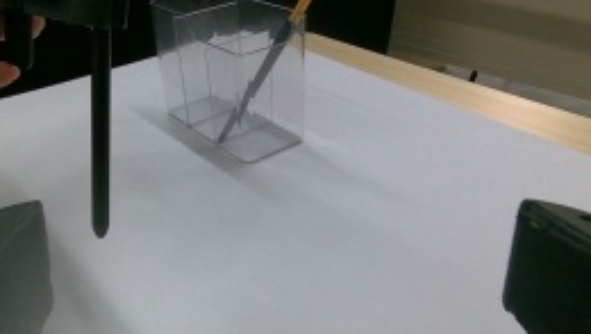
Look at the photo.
Of the box seen at (235, 76) and pixel (369, 10), which lies nearer to the camera? the box seen at (235, 76)
Is pixel (523, 114) at less than 700 mm from the camera? Write 1 for yes and 0 for no. 1
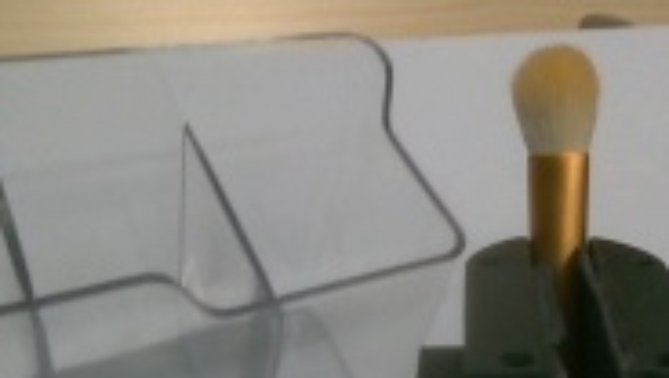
Of pixel (383, 30) and the makeup brush seen at (554, 147), which lies nearer to the camera? the makeup brush seen at (554, 147)
Is pixel (45, 358) at less than 300 mm from the camera? Write 1 for yes and 0 for no. 1
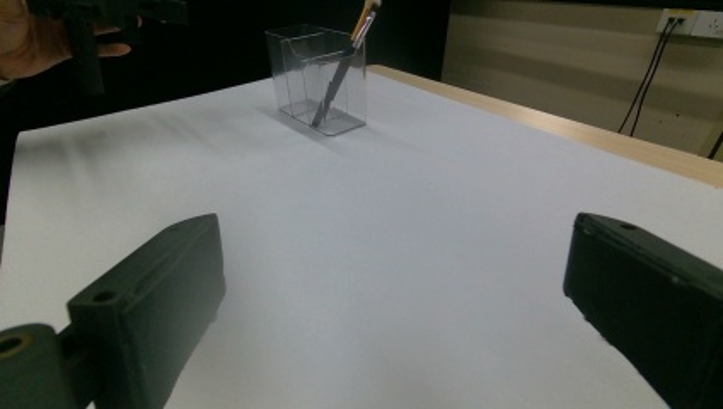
Of pixel (191, 108) and the brush seen at (341, 69), which lies nearer to the camera? the brush seen at (341, 69)
Is pixel (277, 40) at less than 1000 mm from the camera? Write 1 for yes and 0 for no. 1
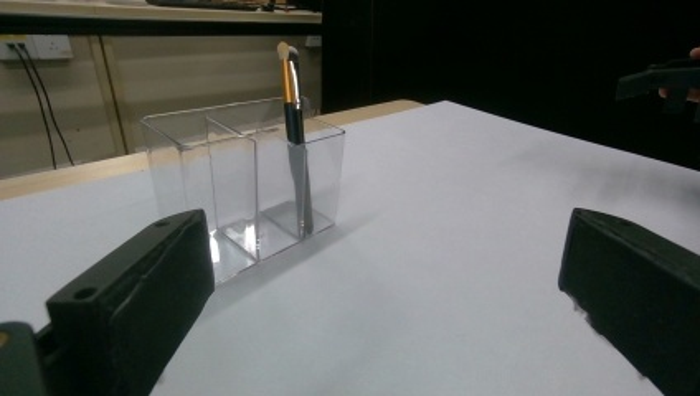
Of pixel (93, 215) and pixel (575, 253), which lies nearer to the camera? pixel (575, 253)
Is the makeup brush seen at (293, 106) at less than 400 mm from the camera? Write 1 for yes and 0 for no. 1
